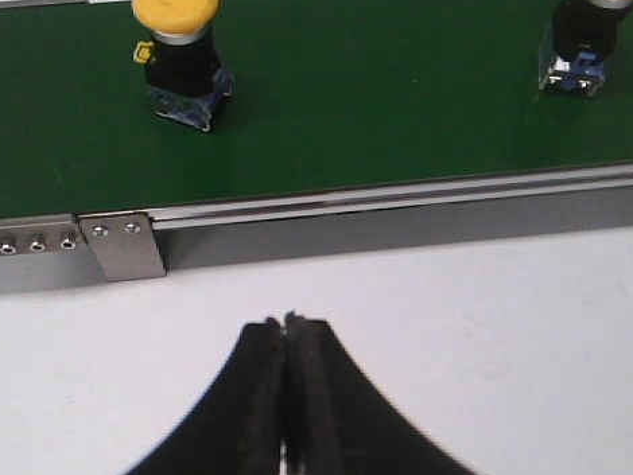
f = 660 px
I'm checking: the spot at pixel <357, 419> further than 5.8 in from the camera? No
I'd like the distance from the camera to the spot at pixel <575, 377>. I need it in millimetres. 363 mm
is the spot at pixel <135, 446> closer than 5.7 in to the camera No
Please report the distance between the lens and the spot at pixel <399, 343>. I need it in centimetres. 36.7 cm
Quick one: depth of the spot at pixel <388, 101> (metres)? 0.360 m
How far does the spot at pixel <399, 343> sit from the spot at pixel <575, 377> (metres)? 0.093 m
